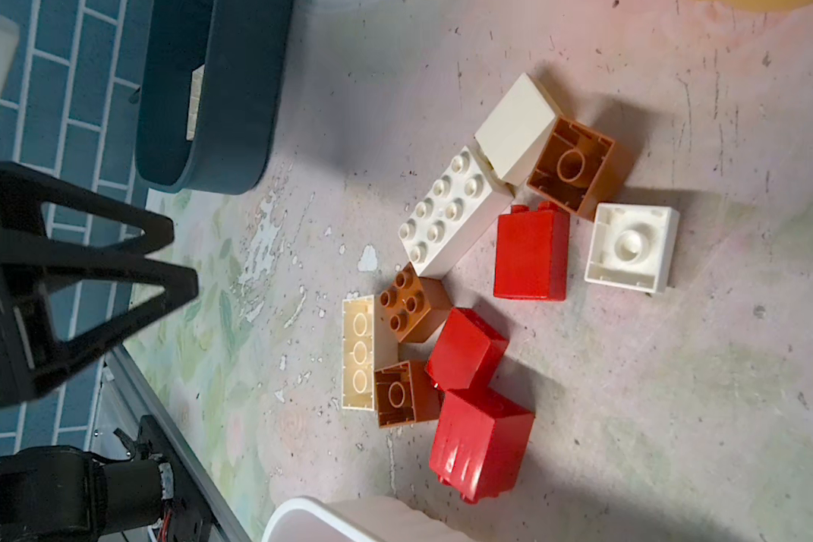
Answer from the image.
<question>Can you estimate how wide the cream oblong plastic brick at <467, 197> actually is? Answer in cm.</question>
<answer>That'd be about 3.7 cm.</answer>
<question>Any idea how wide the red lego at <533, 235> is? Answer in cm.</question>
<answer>I'd estimate 3.4 cm.</answer>
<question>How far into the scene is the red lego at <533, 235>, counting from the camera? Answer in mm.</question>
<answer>Estimated at 240 mm.</answer>
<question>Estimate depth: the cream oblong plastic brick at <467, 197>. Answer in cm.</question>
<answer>It's roughly 26.8 cm from the lens.</answer>
